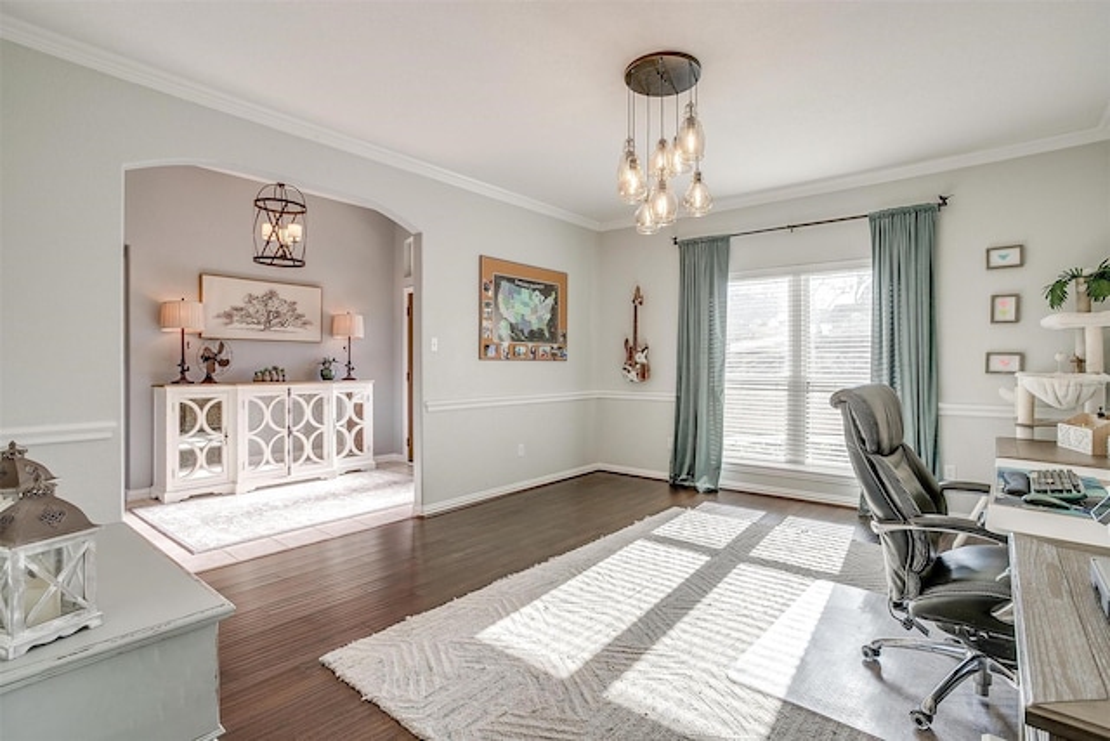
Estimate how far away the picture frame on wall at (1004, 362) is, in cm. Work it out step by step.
Edges: (985, 362), (1024, 362)
Physical size: about 27.6 cm
Size in the image = 1024 - 985 = 39 px
Focal length: about 550 px
Depth = focal length * physical size / size in the image = 550 * 27.6 / 39 = 389.2 cm
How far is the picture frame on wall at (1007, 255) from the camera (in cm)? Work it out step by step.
Edges: (985, 258), (1024, 255)
Physical size: about 27.6 cm
Size in the image = sqrt((1024 - 985)^2 + (258 - 255)^2) = 39 px
Depth = focal length * physical size / size in the image = 550 * 27.6 / 39 = 389.2 cm
